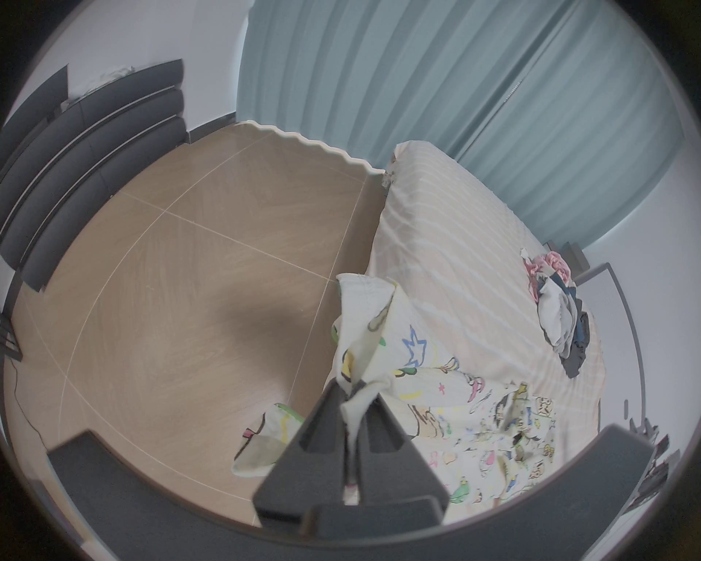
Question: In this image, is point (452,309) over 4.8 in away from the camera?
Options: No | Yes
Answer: Yes

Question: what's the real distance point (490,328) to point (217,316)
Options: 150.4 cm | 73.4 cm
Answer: 73.4 cm

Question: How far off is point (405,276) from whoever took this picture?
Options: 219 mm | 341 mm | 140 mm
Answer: 341 mm

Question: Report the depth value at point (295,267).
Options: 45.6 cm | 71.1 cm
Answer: 71.1 cm

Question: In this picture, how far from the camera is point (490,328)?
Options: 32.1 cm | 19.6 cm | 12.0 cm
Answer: 32.1 cm

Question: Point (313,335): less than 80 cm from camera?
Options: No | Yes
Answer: Yes

